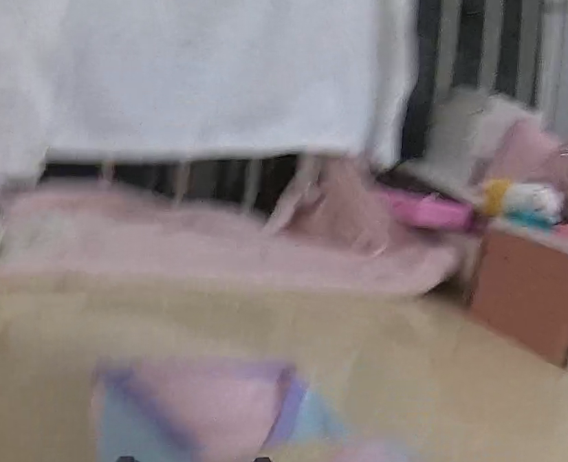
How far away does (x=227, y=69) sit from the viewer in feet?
2.717

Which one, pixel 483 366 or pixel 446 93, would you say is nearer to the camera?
pixel 483 366

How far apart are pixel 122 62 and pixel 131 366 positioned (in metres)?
0.579

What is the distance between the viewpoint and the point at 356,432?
312 mm

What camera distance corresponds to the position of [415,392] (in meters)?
0.397

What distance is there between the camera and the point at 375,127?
0.949m

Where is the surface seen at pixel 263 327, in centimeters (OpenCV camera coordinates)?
(-2.0, 9.3, 48.6)

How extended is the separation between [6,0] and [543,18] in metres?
1.278

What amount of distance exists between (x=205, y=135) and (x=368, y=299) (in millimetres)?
377

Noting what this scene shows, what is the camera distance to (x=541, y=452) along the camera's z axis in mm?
328

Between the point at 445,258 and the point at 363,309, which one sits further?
the point at 445,258

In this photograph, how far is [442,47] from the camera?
1.069 metres

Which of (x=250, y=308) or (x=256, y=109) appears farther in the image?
(x=256, y=109)

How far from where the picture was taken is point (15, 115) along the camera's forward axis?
2.262 feet

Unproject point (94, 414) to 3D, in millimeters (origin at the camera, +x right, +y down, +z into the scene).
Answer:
(-112, 107, 273)

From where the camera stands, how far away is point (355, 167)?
0.877 metres

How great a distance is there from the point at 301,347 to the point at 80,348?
19.4 cm

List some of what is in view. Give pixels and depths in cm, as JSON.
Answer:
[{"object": "garment", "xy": [197, 442], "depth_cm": 25.9}, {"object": "white sheet", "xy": [191, 3], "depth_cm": 79.3}, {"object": "cardboard box", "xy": [534, 292], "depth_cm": 60.0}]
